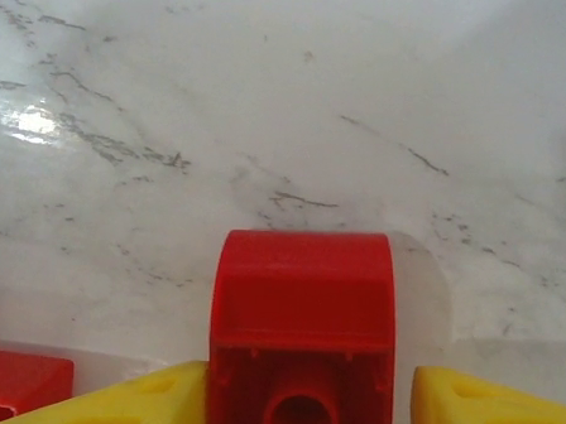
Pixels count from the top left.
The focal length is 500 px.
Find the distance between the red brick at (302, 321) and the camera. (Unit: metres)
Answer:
0.086m.
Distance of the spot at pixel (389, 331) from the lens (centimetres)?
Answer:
8.5cm.
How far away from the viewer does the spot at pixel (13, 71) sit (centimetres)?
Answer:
10.8cm.
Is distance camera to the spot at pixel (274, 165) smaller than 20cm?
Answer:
Yes.
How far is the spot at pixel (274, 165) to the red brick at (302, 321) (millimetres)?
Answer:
34mm.
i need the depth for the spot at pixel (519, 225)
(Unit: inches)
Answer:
4.0in.
